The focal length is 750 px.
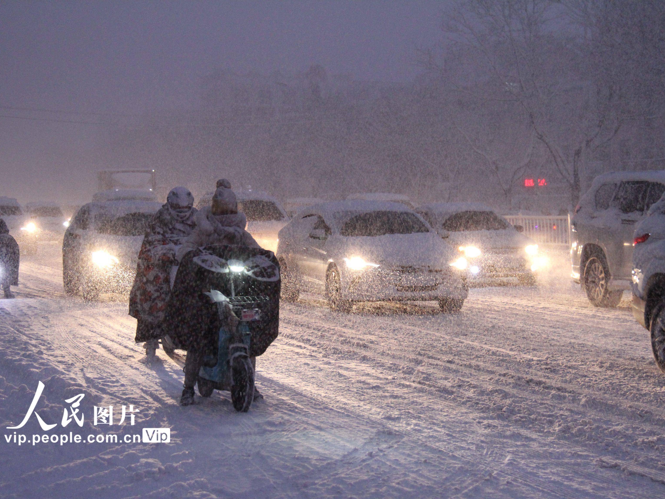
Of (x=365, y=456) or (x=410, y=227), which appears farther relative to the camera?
(x=410, y=227)

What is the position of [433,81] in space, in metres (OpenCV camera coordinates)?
(5.55, -9.20, 41.30)

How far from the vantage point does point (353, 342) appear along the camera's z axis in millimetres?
8893

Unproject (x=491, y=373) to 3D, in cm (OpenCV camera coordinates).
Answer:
(150, 116, 709)

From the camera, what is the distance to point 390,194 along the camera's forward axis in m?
28.9

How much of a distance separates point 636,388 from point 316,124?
181ft

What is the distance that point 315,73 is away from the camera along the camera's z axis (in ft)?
212

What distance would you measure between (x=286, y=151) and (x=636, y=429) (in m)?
57.6

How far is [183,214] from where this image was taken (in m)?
7.25

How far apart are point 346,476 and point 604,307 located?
8.85m

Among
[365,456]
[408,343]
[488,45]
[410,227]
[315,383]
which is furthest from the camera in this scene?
[488,45]

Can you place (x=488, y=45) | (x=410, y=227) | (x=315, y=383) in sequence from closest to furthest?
(x=315, y=383)
(x=410, y=227)
(x=488, y=45)

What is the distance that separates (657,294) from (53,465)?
18.5 feet

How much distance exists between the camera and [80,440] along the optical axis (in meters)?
5.00

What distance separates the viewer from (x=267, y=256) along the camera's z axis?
5.78m

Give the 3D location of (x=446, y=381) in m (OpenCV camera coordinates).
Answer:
(1.03, 1.18, 6.77)

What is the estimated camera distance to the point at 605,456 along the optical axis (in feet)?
15.5

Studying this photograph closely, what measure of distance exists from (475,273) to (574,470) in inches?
384

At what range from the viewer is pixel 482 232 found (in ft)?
48.2

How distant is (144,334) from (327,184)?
2093 inches

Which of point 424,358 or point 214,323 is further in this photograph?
point 424,358

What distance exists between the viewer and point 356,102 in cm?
5930

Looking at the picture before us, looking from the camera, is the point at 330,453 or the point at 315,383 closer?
the point at 330,453
